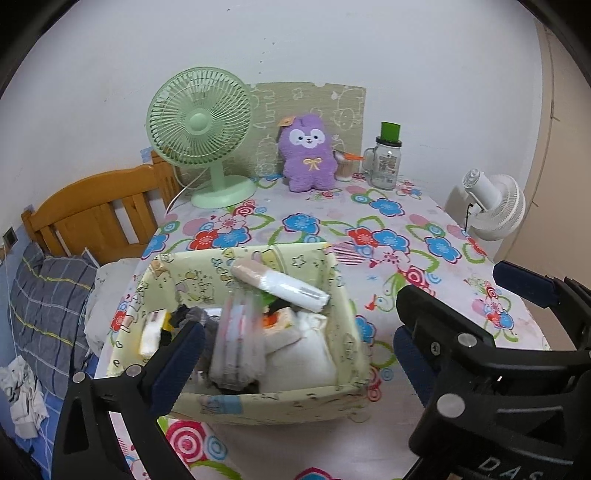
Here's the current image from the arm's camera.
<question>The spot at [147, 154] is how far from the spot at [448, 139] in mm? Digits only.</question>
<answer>1028</answer>
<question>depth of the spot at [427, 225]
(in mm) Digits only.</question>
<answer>446</answer>
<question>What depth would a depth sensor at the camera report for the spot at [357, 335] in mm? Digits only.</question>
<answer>152</answer>
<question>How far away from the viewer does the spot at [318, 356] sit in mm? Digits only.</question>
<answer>185</answer>
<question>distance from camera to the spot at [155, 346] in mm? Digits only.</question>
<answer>157</answer>
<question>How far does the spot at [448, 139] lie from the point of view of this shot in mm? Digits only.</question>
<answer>620</answer>
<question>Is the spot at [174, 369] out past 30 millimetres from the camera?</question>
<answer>yes</answer>
